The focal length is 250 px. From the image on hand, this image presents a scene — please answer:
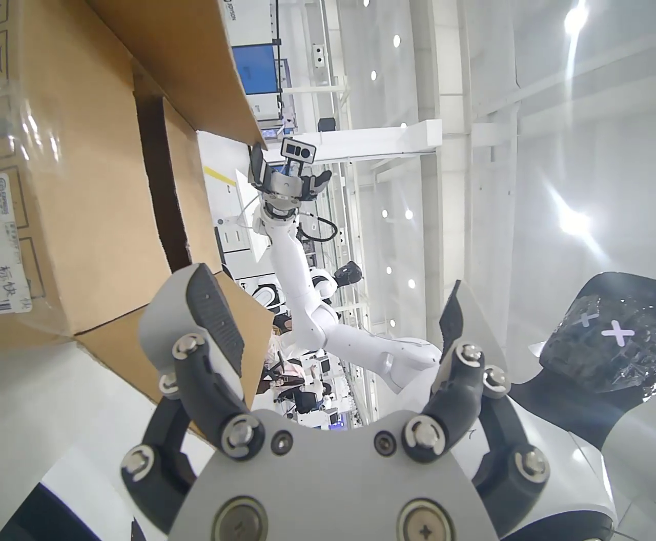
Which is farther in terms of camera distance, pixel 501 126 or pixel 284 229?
pixel 501 126

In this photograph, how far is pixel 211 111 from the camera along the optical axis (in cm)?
30.8

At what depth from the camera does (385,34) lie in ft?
16.22

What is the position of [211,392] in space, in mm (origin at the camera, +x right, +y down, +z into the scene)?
(-35, 34, 68)

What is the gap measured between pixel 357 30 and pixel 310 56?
1245mm

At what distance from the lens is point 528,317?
4.44m

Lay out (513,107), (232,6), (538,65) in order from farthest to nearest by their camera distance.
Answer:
(513,107), (538,65), (232,6)

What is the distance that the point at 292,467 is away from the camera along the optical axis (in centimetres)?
5.2

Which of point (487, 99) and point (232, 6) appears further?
point (487, 99)

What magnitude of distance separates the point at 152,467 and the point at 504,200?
18.395 feet

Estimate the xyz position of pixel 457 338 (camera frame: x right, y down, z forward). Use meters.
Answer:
(0.046, 0.026, 0.092)

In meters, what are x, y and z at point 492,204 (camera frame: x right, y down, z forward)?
(3.059, -1.296, 4.703)

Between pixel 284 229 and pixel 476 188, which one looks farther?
pixel 476 188

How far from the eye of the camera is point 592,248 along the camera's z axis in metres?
3.36

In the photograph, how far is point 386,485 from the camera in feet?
0.16

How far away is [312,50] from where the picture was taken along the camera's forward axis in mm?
5128

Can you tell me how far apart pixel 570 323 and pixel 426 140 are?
5.42m

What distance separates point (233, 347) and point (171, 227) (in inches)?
10.39

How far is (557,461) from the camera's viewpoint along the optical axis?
0.27m

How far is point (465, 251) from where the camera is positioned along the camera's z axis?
536.6cm

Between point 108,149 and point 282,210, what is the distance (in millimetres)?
319

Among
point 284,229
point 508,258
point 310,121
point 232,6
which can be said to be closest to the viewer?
point 284,229

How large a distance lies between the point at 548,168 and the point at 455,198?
1.61 meters
